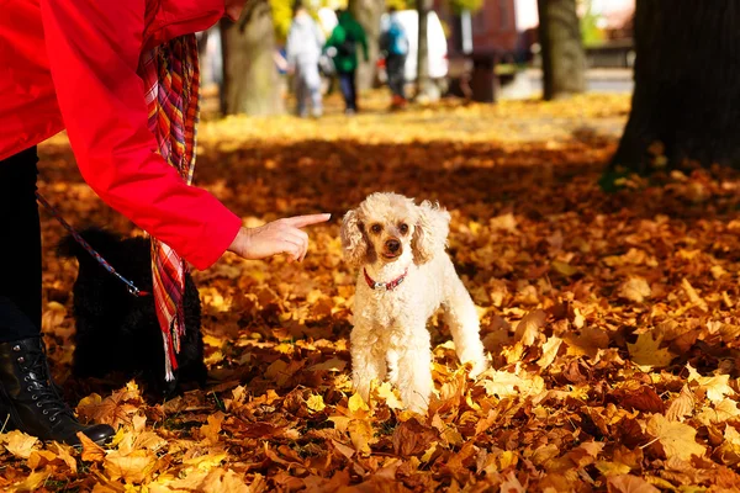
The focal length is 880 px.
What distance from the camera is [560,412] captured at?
3570 mm

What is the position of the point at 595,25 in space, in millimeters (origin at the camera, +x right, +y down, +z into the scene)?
(14132, -13900, 55438)

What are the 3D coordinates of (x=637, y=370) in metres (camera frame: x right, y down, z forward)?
(1.20, 0.56, 3.97)

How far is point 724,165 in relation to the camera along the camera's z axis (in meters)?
8.07

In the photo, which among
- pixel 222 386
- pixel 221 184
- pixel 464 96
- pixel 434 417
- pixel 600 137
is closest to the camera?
pixel 434 417

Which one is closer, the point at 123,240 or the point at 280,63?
the point at 123,240

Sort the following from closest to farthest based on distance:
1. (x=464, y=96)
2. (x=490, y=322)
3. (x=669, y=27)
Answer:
(x=490, y=322), (x=669, y=27), (x=464, y=96)

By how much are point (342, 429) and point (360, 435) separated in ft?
0.66

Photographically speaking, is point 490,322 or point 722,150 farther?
point 722,150

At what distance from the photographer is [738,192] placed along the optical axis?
7.45 m

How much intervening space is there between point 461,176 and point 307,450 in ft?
23.3

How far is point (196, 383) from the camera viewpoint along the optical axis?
4180 millimetres

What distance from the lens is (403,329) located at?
3797mm

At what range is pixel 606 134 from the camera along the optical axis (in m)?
12.7

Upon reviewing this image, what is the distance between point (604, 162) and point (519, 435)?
24.3ft

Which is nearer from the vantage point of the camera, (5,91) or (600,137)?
(5,91)

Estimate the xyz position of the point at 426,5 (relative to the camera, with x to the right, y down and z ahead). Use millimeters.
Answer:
(1604, -6891, 25234)

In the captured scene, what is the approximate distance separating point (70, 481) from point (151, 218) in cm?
122

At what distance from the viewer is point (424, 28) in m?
25.0

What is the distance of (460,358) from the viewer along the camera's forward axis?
14.2 feet

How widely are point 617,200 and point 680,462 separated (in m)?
5.23

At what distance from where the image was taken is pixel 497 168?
10617 millimetres

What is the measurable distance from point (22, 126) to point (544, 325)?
2.86 meters
